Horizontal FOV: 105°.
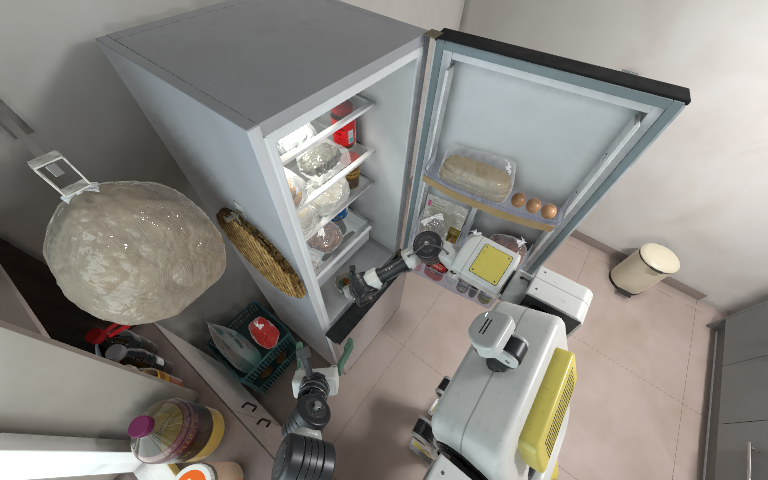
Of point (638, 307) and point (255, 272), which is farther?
point (638, 307)

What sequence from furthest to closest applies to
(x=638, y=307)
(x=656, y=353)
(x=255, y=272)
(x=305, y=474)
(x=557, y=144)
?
1. (x=638, y=307)
2. (x=656, y=353)
3. (x=255, y=272)
4. (x=557, y=144)
5. (x=305, y=474)

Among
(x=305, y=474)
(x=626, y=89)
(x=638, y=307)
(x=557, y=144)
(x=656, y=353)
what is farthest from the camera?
(x=638, y=307)

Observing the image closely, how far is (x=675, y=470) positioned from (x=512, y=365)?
204.3 cm

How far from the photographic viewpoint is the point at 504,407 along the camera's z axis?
2.025 ft

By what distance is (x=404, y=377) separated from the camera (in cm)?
190.6

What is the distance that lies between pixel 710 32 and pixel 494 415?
212.0 centimetres

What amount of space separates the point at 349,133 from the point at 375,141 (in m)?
0.099

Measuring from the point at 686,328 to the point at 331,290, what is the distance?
8.556 ft

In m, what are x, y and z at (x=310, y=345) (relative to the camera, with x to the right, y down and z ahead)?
(-0.479, 0.688, 1.942)

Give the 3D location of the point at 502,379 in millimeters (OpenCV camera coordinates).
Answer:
(264, 310, 662)

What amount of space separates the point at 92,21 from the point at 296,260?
0.747 meters

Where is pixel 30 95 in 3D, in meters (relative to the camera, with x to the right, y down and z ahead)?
(-0.826, -0.338, 0.696)

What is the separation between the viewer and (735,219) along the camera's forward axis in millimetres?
1862

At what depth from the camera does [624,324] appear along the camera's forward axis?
2175mm

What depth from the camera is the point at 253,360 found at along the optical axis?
1.542m

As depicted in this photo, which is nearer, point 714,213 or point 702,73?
point 702,73

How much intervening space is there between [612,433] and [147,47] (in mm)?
2694

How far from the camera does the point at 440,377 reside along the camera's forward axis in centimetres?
191.5

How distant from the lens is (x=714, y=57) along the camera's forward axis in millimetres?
1500

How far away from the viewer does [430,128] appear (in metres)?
0.959

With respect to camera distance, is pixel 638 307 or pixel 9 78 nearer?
pixel 9 78

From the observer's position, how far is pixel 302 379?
66.4cm
